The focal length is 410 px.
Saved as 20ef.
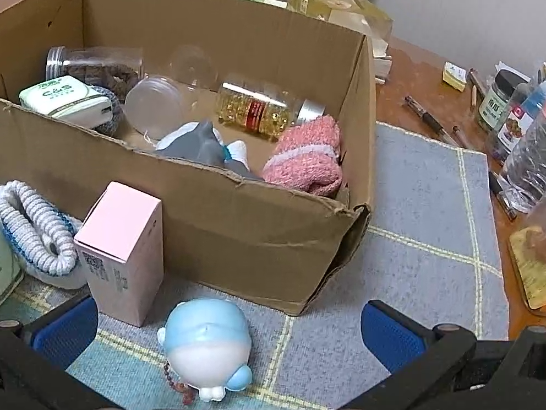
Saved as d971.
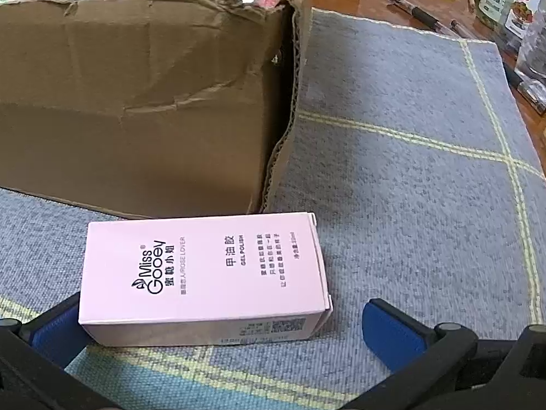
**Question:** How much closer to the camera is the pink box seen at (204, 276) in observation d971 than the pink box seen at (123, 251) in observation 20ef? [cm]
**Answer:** 4.8

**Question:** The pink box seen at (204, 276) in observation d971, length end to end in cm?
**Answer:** 7.9

